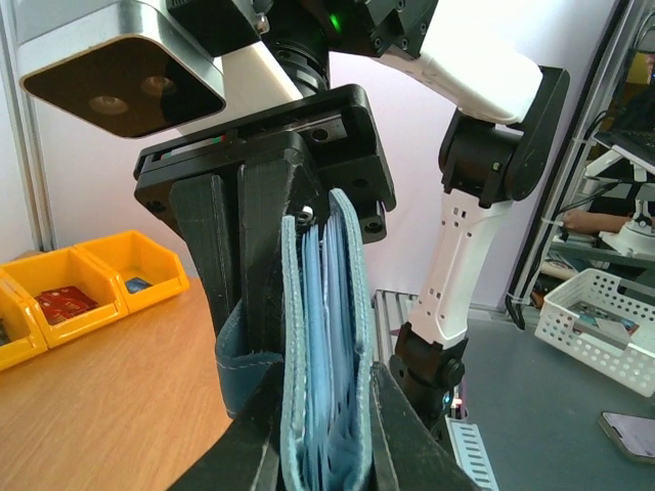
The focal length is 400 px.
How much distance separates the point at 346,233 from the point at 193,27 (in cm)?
6.6

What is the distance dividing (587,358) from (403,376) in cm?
37.4

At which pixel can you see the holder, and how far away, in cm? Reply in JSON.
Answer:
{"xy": [322, 339], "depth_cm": 8.1}

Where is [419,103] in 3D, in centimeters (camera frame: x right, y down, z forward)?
(16.6, -24.4, 70.1)

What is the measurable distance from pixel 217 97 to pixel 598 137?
721 mm

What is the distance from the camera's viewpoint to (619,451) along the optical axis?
56.2 centimetres

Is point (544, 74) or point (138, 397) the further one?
point (138, 397)

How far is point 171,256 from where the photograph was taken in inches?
29.03

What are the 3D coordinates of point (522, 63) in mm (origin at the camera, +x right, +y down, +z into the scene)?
(168, -152, 337)

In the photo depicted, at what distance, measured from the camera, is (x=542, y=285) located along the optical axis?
2.993 ft

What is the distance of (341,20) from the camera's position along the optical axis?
0.213 m

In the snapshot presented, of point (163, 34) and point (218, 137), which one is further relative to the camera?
point (218, 137)

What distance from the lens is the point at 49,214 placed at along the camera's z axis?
0.834 m

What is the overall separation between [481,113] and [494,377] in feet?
1.591

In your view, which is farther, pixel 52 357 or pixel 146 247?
pixel 146 247

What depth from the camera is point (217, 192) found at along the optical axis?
14.1 centimetres

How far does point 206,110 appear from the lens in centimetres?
11.6

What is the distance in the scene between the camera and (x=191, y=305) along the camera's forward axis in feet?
2.430
